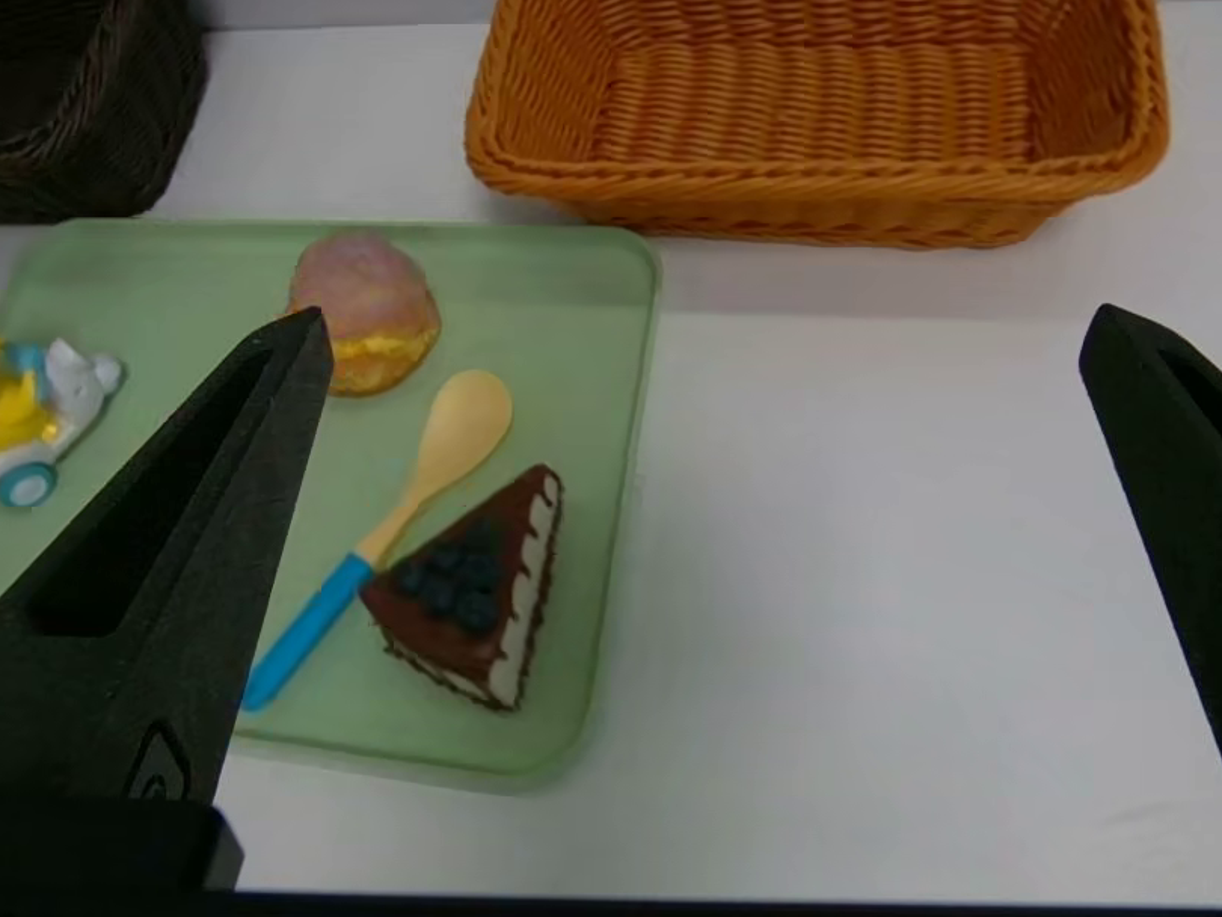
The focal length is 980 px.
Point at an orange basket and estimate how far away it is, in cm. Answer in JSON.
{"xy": [835, 62], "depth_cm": 51.7}
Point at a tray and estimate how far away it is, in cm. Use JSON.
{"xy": [145, 288], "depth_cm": 54.0}
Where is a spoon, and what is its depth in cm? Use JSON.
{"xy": [466, 424], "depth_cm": 45.7}
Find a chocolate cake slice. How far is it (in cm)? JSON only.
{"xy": [453, 602], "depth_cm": 37.0}
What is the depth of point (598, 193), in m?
0.415
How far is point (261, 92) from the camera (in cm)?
60.2
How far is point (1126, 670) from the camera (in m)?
0.365
